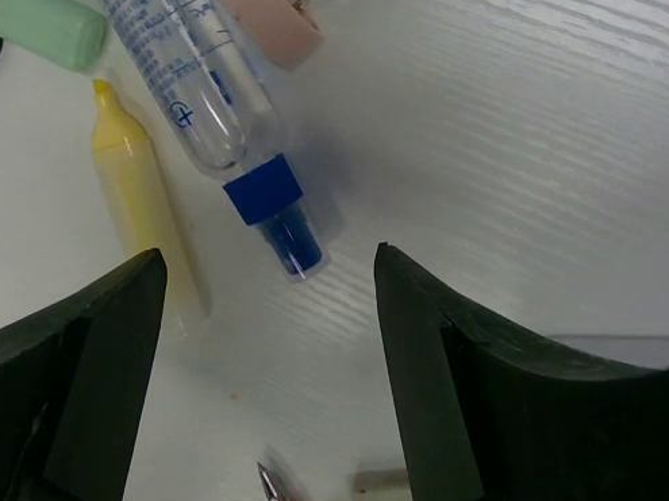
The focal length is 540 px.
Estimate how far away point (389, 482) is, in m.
0.205
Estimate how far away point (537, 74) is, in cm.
16.2
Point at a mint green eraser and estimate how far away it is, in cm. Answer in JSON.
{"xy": [37, 19], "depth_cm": 18.5}
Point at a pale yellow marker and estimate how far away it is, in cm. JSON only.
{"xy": [125, 157], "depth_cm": 19.4}
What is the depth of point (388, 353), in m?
0.132
